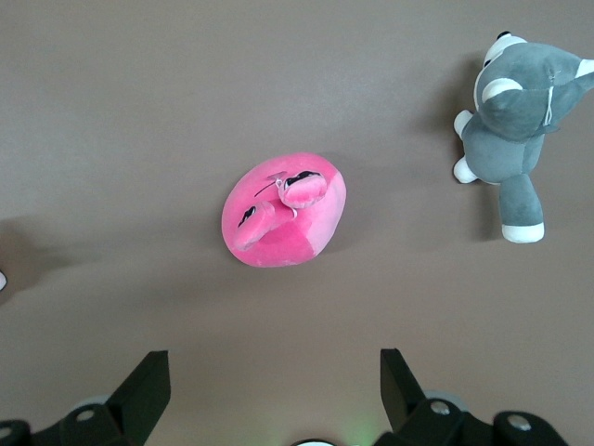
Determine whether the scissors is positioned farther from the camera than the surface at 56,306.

No scissors in view, so I can't say.

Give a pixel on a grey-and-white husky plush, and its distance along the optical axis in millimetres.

515,103, 409 mm

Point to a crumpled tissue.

I can't see the crumpled tissue here.

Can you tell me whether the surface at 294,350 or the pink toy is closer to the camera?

the pink toy

